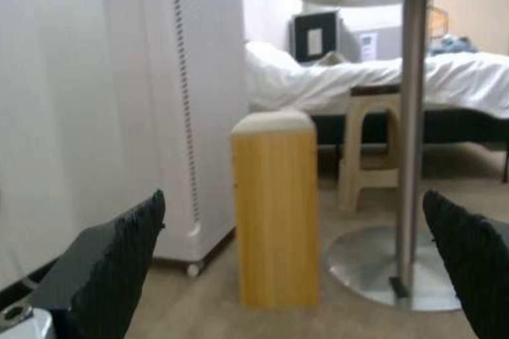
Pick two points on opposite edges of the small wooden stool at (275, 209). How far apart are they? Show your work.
Real size ≈ 23.2 cm
Endpoints: (236, 212), (317, 207)
Size in pixels = √((317 − 236)² + (212 − 207)²) = 81 px
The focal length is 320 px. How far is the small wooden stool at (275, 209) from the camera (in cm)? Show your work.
Depth = focal length × real size ÷ size in pixels = 320 × 23.2 ÷ 81 = 91.7 cm
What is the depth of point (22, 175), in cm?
108.7
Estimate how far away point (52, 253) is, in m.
1.196
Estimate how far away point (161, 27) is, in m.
0.976
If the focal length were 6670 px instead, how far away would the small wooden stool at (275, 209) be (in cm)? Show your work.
Depth = focal length × real size ÷ size in pixels = 6670 × 23.2 ÷ 81 = 1910.4 cm
